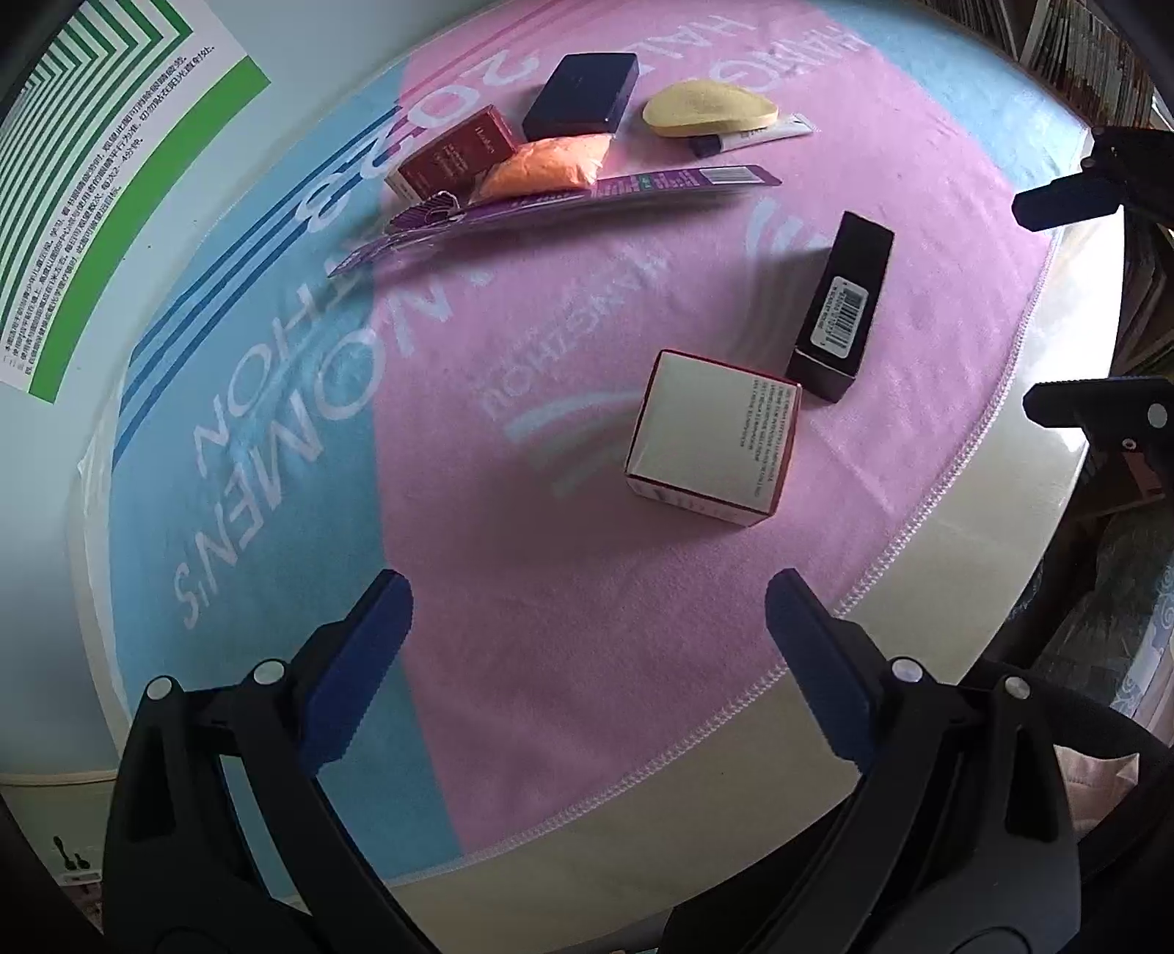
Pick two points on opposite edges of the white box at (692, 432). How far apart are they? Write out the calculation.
True size ~ 4.3 cm
Endpoints: (639, 418), (789, 459)
Size in pixels = sqrt((789 - 639)**2 + (459 - 418)**2) = 156 px
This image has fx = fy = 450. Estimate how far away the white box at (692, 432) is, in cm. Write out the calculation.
Distance from the camera = focal length * true size / size in pixels = 450 * 4.3 / 156 = 12.4 cm
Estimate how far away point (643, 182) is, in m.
0.180
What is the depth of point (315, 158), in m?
0.281
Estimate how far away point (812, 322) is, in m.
0.136
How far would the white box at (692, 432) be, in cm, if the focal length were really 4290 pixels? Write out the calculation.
Distance from the camera = focal length * true size / size in pixels = 4290 * 4.3 / 156 = 118.2 cm
